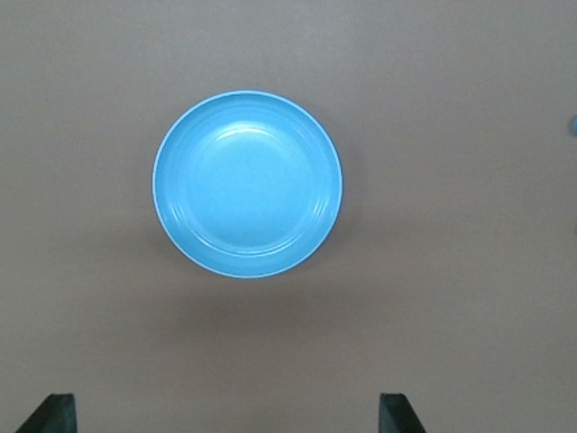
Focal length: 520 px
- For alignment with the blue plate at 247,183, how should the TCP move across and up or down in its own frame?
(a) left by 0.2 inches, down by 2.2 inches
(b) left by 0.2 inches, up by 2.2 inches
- (b)
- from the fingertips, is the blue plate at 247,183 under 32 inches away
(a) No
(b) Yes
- (b)
